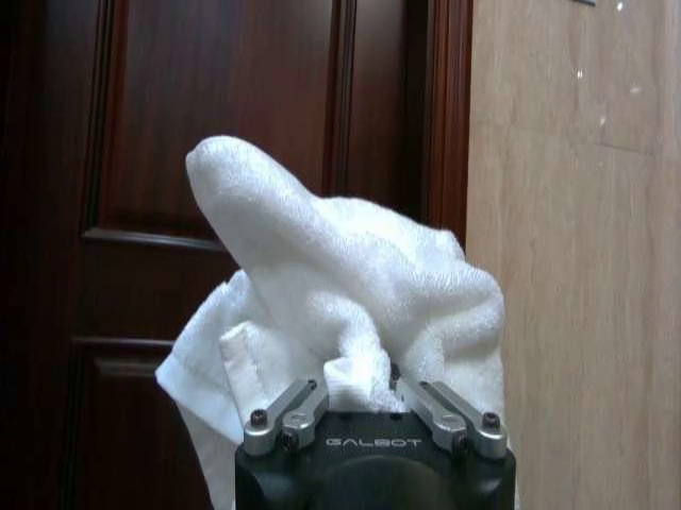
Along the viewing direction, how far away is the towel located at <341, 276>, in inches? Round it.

about 8 in

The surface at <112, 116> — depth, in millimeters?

about 602 mm

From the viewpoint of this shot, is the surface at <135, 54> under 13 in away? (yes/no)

no

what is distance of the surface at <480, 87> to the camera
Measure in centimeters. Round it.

about 62 cm

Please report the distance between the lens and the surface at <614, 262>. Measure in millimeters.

about 655 mm

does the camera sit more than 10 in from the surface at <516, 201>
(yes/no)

yes

